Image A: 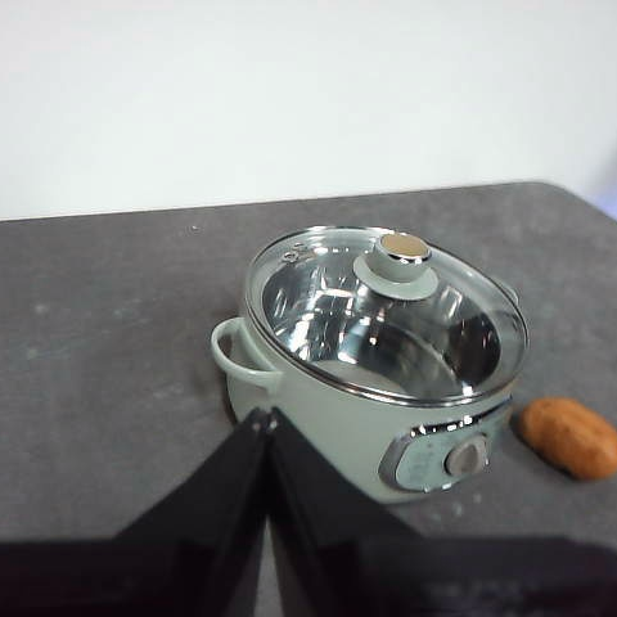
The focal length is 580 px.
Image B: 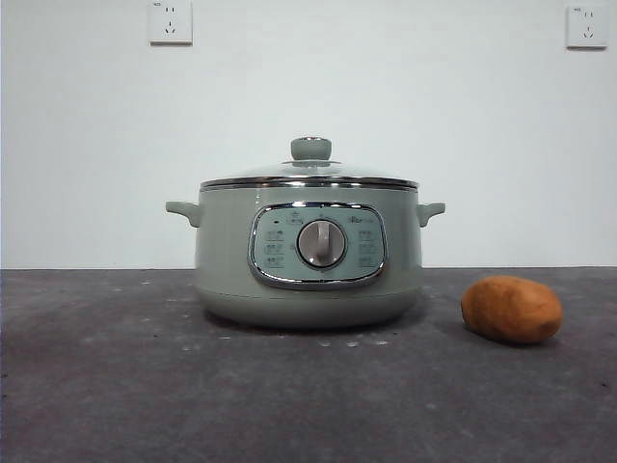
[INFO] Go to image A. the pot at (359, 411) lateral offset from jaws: 2.6 in to the right
